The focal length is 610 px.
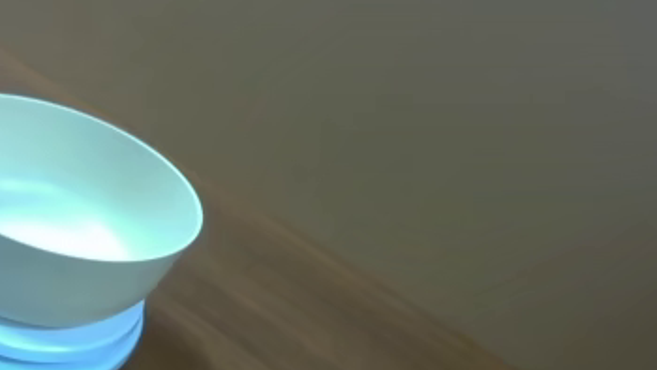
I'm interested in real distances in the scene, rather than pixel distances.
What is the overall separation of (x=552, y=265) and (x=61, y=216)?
443 mm

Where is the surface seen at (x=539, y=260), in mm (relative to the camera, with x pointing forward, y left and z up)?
(603, -192, -70)

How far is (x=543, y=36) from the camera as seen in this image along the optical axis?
55.7 cm

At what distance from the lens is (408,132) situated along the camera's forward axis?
0.60 metres

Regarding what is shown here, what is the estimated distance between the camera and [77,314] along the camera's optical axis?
28.3 centimetres

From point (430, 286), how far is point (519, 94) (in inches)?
7.98

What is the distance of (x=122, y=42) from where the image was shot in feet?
2.17

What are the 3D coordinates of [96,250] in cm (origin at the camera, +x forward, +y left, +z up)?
(36.6, 14.6, -4.2)

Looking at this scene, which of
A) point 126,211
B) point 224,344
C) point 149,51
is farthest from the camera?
point 149,51

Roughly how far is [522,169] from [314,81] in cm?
21.1

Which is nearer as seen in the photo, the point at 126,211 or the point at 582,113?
the point at 126,211

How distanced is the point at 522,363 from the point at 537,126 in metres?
0.23

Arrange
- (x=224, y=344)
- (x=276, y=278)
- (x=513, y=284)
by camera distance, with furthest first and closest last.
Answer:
(x=513, y=284)
(x=276, y=278)
(x=224, y=344)

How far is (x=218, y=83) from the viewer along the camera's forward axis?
64.2cm

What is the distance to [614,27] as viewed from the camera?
54.3 centimetres

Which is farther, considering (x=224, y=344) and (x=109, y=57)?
(x=109, y=57)

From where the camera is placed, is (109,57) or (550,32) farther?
(109,57)

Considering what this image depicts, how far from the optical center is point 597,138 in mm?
567

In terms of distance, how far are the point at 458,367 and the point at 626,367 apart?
0.15 m

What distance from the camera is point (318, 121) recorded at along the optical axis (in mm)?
625

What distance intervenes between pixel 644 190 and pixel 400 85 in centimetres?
22.5

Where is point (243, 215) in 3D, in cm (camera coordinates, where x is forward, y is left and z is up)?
(62.9, 9.1, -3.2)

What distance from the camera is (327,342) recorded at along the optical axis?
0.50 metres
